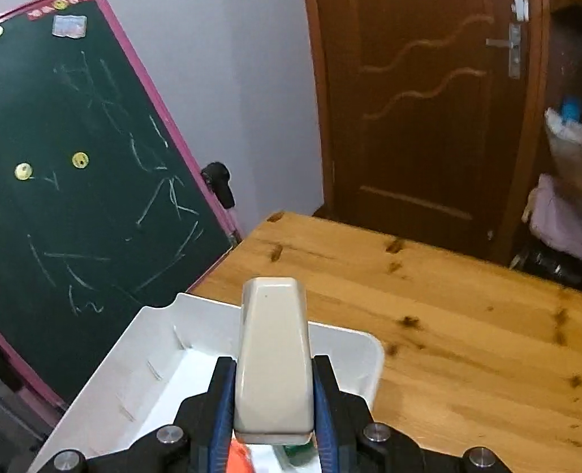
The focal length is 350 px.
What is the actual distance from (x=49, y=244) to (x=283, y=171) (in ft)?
3.326

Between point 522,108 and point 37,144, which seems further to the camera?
point 522,108

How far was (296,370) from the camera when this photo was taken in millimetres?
108

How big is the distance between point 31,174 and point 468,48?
1.291 metres

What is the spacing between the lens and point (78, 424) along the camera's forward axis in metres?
0.249

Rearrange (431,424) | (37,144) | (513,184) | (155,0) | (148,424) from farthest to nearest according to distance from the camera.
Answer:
(513,184), (155,0), (37,144), (148,424), (431,424)

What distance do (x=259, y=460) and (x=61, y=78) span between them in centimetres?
65.1

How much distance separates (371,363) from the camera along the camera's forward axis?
28.2cm

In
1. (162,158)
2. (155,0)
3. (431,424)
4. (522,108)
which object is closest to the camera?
(431,424)

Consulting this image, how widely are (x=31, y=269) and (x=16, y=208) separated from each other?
0.102m

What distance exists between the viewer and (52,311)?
467mm

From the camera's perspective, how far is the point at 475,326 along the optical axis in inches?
14.93

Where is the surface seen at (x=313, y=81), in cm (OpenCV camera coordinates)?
(10.1, -66.7, 139.3)

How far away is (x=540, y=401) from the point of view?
27.9 cm

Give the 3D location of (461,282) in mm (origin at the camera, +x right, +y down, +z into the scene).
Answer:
(237, 58, 441)

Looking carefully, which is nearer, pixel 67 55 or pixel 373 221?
pixel 67 55

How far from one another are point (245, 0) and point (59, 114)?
76.2 centimetres

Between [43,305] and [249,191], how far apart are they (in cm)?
86.3

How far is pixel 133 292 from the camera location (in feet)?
1.905

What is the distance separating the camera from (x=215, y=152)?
3.426 feet

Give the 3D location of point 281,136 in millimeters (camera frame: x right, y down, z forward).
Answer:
(-32, -387, 1309)

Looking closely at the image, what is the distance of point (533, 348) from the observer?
1.103ft

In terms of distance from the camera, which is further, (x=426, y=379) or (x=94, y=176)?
(x=94, y=176)
